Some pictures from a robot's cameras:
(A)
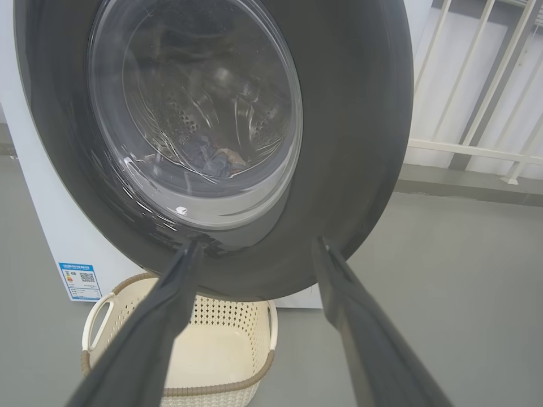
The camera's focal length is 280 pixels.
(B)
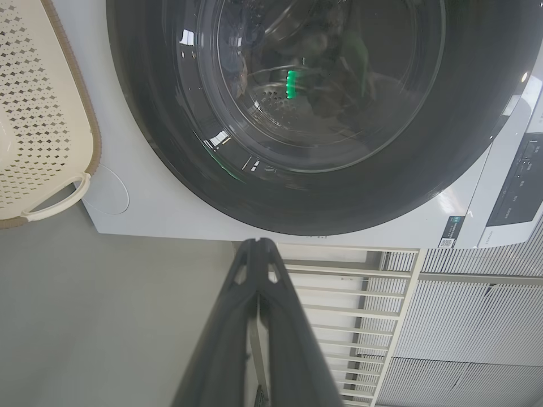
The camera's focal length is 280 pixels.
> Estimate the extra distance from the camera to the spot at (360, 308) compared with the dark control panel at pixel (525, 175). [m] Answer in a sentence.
How much farther the spot at (360, 308) is than the dark control panel at pixel (525, 175) from the camera: 1.420 m.
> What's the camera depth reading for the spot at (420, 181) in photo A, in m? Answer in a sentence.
Measured from the camera, the spot at (420, 181) in photo A is 1.352 m away.
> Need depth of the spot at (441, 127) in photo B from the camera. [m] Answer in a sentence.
Measured from the camera, the spot at (441, 127) in photo B is 0.326 m away.
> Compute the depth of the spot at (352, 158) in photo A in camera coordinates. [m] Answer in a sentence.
The image puts the spot at (352, 158) in photo A at a depth of 0.248 m.
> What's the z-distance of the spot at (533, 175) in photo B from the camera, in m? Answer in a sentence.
The range from the camera to the spot at (533, 175) in photo B is 0.375 m.
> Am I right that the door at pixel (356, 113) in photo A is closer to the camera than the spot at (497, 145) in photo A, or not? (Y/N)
Y.
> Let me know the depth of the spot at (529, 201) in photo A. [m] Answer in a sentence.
The z-distance from the camera to the spot at (529, 201) in photo A is 1.349 m.
